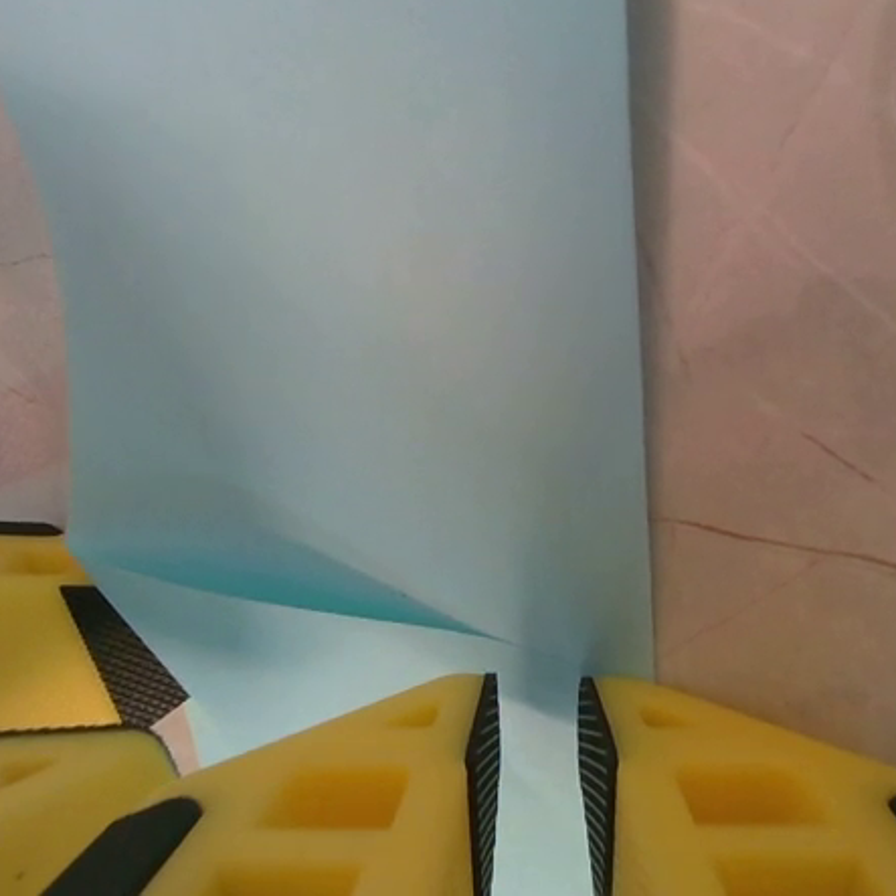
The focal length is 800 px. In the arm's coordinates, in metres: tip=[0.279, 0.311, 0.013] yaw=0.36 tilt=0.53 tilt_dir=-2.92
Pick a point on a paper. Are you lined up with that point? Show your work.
Paper: pixel (328, 148)
Spot straight below the gripper: (556, 694)
Gap right in the image ≈ -0.027 m
Gap up in the image ≈ 0.062 m
Image right, in the arm's axes = (cos(yaw), sin(yaw)) = (cos(0.36), sin(0.36)) = (0.936, 0.352)
Image up, in the arm's axes = (-sin(yaw), cos(yaw)) = (-0.352, 0.936)
Move = gap right × image right + gap up × image up = -0.027 × (0.936, 0.352) + 0.062 × (-0.352, 0.936) = (-0.047, 0.049) m
Target = tip + move = (0.279, 0.311) + (-0.047, 0.049) = (0.232, 0.360) m
Distance to move = √((-0.047)² + 0.049²) = 0.068 m
Lined up (within 0.02 m)? 0.068 ≥ 0.02, so no
